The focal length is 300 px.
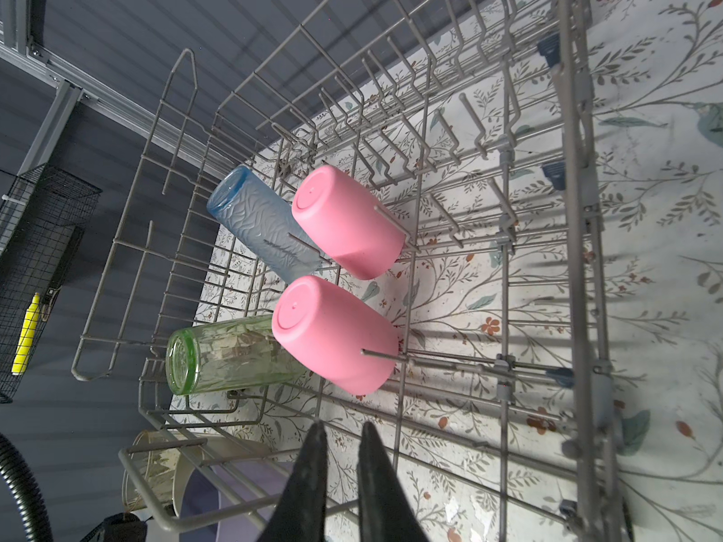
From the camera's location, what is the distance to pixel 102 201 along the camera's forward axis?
0.662 metres

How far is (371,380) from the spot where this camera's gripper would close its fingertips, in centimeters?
18.8

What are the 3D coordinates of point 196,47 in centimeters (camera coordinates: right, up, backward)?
(-31.2, 39.5, -54.1)

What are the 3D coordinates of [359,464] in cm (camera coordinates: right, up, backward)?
(-0.1, -4.7, -8.0)

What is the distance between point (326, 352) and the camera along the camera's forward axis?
244 millimetres

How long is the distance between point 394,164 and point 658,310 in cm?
30.7

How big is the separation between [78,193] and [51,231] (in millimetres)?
94

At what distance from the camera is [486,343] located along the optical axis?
28.5 centimetres

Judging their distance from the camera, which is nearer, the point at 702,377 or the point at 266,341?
the point at 702,377

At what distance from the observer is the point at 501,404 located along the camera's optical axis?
23.3 cm

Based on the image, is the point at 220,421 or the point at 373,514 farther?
the point at 220,421

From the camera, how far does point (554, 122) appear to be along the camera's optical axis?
297mm

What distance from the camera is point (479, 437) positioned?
26.8 cm

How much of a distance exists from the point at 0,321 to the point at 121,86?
1.699 feet

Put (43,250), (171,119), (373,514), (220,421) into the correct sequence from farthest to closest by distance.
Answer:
1. (171,119)
2. (43,250)
3. (220,421)
4. (373,514)

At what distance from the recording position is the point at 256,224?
34.5 centimetres

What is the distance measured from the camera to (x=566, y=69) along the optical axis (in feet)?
0.456

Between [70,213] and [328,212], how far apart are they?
68.4 cm

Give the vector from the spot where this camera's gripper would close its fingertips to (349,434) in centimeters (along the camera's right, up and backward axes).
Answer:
(-0.6, -10.8, -21.8)

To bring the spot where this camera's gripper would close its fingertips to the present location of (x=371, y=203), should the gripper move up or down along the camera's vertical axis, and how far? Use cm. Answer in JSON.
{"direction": "up", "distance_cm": 10.9}

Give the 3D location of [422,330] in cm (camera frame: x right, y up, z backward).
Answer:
(6.2, -5.9, -32.9)

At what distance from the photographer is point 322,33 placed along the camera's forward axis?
0.496m

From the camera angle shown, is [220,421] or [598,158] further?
[220,421]

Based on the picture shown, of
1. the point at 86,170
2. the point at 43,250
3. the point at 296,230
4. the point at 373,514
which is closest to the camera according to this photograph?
the point at 373,514

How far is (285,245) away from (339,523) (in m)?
0.292

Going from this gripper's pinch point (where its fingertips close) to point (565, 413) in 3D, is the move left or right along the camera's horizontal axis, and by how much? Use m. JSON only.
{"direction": "right", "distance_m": 0.157}

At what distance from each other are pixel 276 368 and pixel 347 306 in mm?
147
